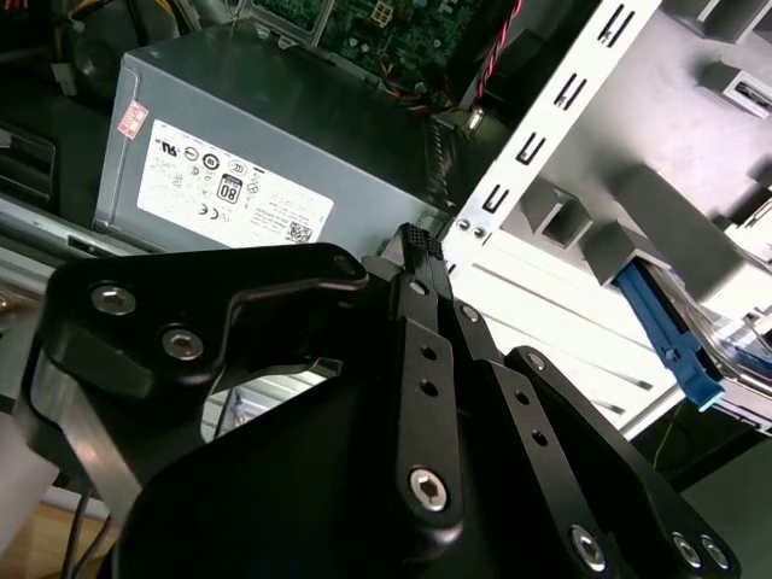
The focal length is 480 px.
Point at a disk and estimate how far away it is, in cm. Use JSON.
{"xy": [666, 341], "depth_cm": 28.4}
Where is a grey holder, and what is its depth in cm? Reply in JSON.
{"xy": [676, 229], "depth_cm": 27.8}
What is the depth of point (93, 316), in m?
0.07
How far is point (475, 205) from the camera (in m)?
0.18
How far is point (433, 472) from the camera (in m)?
0.07
